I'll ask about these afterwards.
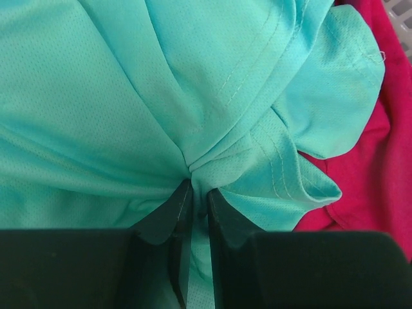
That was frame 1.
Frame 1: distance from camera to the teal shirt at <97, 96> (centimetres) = 11
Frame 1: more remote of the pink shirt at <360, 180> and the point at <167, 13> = pink shirt at <360, 180>
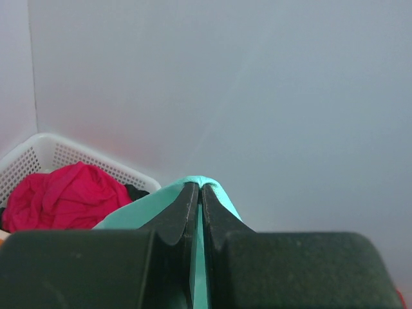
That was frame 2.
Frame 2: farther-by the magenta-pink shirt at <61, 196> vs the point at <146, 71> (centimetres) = 12
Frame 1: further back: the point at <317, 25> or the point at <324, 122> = point at <324, 122>
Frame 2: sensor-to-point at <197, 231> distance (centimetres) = 11
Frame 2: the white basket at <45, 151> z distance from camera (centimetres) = 64
